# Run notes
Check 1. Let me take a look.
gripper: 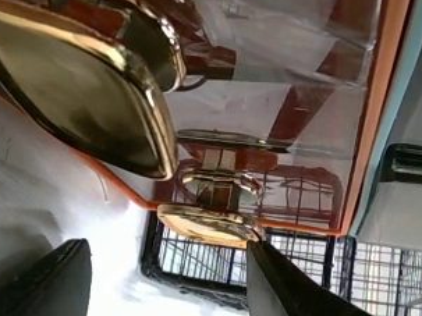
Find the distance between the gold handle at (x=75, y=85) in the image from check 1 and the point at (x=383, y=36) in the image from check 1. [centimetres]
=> 3.7
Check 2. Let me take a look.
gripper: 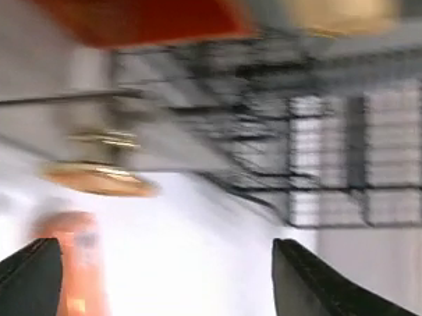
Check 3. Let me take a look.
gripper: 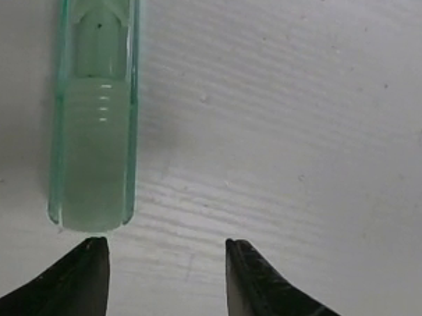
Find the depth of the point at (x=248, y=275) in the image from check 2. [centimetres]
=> 47.2
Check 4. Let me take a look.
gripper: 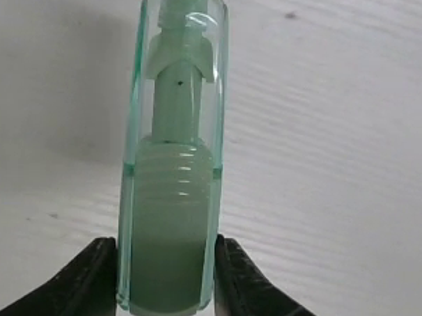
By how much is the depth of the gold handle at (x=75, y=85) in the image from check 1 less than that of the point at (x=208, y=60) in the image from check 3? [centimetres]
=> 10.5
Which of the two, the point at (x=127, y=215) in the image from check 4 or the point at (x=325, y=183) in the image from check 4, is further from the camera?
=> point at (x=325, y=183) in the image from check 4
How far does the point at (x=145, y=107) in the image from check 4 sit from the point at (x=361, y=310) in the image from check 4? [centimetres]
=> 14.9
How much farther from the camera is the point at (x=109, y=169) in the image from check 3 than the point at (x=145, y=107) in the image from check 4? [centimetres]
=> 3.4
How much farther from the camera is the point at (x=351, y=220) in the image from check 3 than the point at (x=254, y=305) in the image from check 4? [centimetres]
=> 11.3
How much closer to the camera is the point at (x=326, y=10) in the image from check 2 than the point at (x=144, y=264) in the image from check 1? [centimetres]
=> 5.3
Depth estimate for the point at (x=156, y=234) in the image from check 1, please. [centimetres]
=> 22.1
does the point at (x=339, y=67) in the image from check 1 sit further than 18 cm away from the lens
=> nope
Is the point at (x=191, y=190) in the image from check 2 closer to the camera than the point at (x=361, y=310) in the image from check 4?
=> nope
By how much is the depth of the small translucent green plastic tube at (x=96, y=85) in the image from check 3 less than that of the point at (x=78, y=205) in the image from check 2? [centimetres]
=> 7.6
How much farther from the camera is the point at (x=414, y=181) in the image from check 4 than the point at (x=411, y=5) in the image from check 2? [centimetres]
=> 3.1
